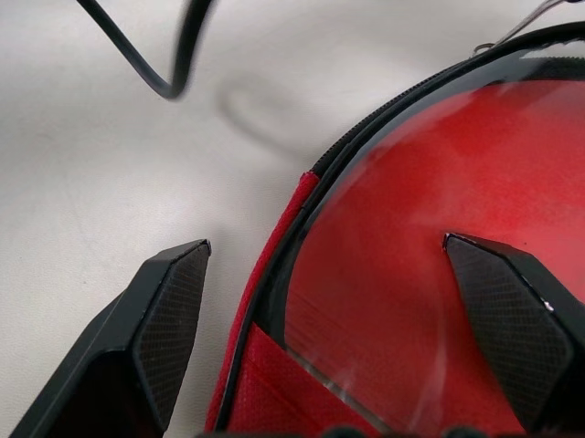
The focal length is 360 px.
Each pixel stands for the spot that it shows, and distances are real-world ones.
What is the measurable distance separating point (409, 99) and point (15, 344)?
13.3cm

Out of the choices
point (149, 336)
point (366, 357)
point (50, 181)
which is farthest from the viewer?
point (50, 181)

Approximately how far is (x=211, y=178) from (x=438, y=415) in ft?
0.317

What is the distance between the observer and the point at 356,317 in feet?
0.308

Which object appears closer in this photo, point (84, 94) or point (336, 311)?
point (336, 311)

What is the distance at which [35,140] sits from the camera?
0.134 m

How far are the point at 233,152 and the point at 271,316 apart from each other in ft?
0.228

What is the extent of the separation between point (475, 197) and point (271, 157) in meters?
0.068

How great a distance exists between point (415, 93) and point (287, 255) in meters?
0.063

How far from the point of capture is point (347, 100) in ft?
0.476

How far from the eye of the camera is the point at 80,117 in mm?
138

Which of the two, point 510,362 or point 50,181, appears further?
point 50,181

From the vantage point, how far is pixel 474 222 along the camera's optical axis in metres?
0.105

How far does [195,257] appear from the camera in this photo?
0.269 feet

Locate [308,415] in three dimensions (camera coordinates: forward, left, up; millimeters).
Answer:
(73, -4, -40)

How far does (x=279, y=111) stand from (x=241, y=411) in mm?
106

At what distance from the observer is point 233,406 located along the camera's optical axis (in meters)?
0.073

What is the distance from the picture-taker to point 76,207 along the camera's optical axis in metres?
0.121

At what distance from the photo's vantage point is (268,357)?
0.249ft

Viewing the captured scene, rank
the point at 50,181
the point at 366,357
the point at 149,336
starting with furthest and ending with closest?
the point at 50,181, the point at 366,357, the point at 149,336

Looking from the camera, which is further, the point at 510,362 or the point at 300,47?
the point at 300,47

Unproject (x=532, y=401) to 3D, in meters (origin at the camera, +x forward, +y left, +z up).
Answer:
(0.066, -0.045, -0.034)

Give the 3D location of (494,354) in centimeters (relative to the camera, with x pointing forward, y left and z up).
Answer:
(7.7, -4.4, -2.9)
